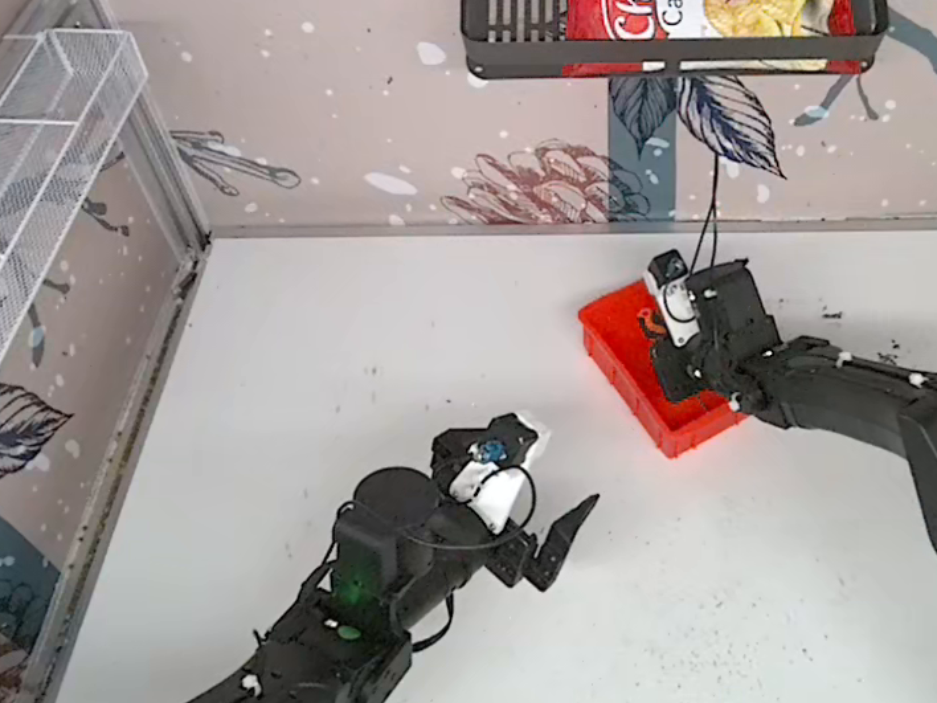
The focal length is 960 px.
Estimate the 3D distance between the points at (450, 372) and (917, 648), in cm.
56.1
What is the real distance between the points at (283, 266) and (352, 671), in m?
0.733
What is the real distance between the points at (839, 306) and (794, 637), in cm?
42.1
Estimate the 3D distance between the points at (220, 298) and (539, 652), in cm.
60.6
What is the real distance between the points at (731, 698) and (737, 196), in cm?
63.0
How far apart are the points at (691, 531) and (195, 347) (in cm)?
62.3
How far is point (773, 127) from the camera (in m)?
1.181
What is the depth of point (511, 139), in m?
1.179
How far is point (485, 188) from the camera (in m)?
1.235
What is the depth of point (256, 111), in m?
1.133
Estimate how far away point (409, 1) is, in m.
1.017
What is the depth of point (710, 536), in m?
0.957
